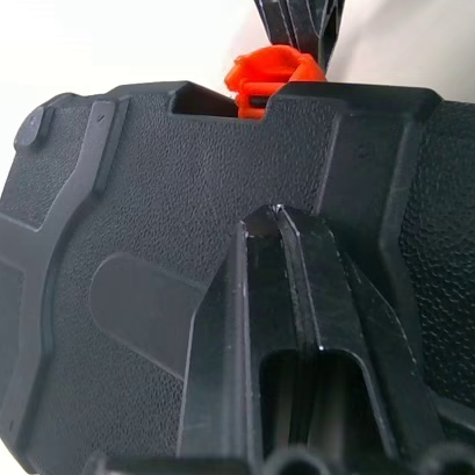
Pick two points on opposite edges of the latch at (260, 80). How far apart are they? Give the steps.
Actual size ≈ 2.3 cm
Edge pixels: (235, 95), (307, 53)
Size in the image = √((307 - 235)² + (95 - 53)²) = 83 px
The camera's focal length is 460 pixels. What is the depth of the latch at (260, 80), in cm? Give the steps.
Distance = focal length · actual size / size in the image = 460 · 2.3 / 83 = 12.7 cm
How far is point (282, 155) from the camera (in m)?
0.106
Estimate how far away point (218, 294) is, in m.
0.068
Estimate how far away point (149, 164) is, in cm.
13.0
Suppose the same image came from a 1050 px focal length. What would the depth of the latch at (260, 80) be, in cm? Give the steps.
Distance = focal length · actual size / size in the image = 1050 · 2.3 / 83 = 29.1 cm
